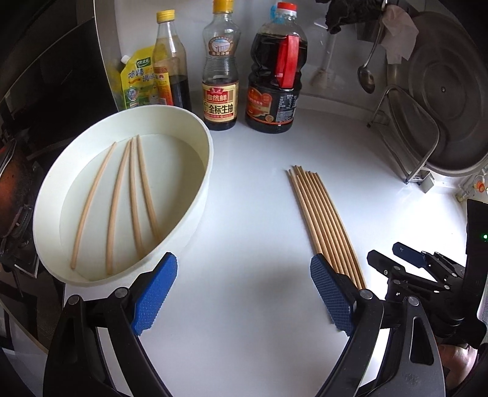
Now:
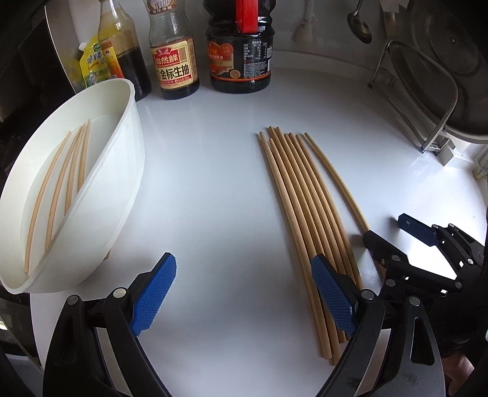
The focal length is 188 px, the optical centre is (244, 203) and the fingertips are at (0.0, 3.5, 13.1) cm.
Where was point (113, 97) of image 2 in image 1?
[166, 121]
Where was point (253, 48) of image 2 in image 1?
[286, 100]
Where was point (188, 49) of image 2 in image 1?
[235, 91]
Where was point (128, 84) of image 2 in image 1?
[193, 116]
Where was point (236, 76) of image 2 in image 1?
[270, 120]
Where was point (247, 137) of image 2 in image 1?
[277, 172]
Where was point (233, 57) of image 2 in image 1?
[270, 105]
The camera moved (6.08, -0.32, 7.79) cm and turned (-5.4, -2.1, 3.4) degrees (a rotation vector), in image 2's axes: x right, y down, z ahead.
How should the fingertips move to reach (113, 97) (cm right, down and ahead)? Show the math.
Same point in image 1: (166, 121)
Lens distortion: too large to triangulate
Depth ~ 18.5 cm
Right of the camera ~ -18.7 cm
Down from the camera ~ -15.1 cm
From the fingertips = (right, down, depth) - fingertips = (-18.7, -15.1, 18.5) - (0.0, 3.5, 13.1) = (-18.7, -18.6, 5.4) cm
Would the fingertips close on that exact spot? no
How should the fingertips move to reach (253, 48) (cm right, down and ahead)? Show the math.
Same point in image 1: (286, 100)
Lens distortion: too large to triangulate
Depth ~ 18.8 cm
Right of the camera ~ 1.2 cm
Down from the camera ~ -20.9 cm
From the fingertips = (right, down, depth) - fingertips = (1.2, -20.9, 18.8) - (0.0, 3.5, 13.1) = (1.2, -24.4, 5.7) cm
Would the fingertips close on that exact spot? no
